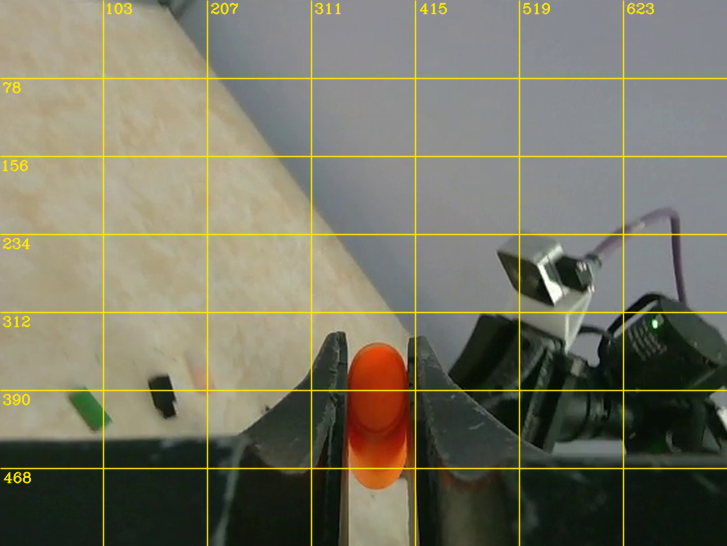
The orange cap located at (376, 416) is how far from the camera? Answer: Around 12.2 centimeters
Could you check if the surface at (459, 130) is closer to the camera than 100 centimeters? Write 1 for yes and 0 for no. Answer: 1
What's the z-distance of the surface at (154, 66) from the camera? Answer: Around 63.3 centimeters
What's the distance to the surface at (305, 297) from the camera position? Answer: Around 63.0 centimeters
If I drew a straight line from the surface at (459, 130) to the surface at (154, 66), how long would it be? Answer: Around 39.3 centimeters
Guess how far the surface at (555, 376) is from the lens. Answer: Around 32.4 centimeters
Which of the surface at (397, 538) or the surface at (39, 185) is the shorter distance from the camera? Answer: The surface at (39, 185)
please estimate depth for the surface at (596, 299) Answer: Around 74.2 centimeters
